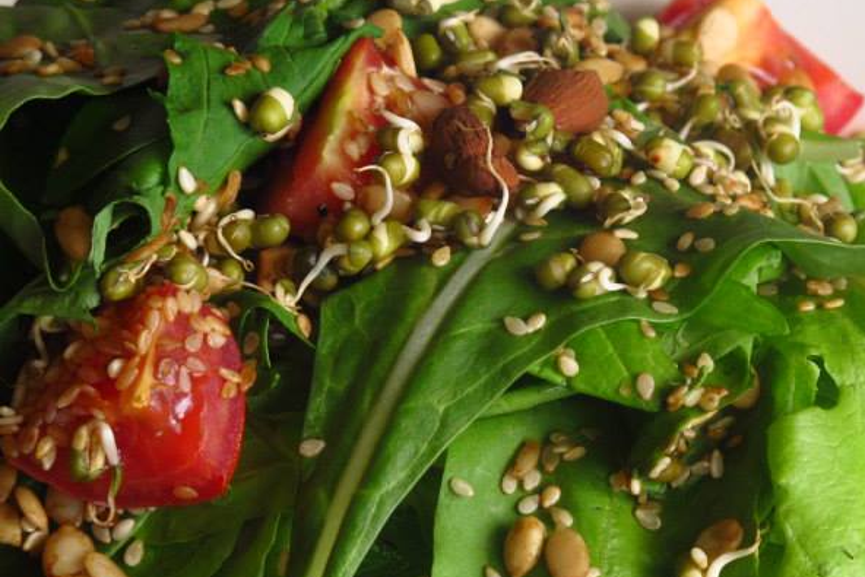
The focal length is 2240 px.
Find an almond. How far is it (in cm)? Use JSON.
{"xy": [466, 154], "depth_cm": 28.9}
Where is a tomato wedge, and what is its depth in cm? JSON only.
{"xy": [757, 44], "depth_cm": 36.6}
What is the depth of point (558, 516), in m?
0.280
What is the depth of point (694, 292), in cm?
27.9
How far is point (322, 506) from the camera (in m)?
0.266
